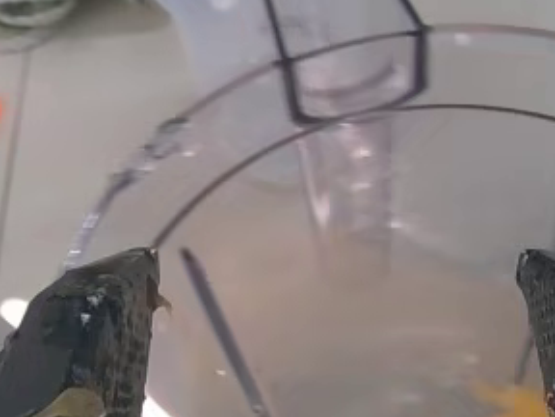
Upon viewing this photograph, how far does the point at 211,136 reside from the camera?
0.511 ft

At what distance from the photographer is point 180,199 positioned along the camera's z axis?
0.158m

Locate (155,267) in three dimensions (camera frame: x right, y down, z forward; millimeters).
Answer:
(-17, 8, 106)

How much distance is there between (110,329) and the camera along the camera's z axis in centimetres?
7.9

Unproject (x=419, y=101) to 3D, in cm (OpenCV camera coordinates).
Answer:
(3.1, -2.3, 16.7)

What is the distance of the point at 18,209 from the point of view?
0.391 m

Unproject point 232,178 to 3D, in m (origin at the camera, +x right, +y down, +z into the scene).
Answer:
(-0.010, -0.006, 0.165)

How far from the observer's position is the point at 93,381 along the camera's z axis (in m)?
0.072

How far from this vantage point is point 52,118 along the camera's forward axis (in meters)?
0.429

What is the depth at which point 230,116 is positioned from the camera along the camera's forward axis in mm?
157

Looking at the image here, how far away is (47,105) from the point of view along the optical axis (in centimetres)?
43.7

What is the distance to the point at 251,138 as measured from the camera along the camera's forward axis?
16.3 cm
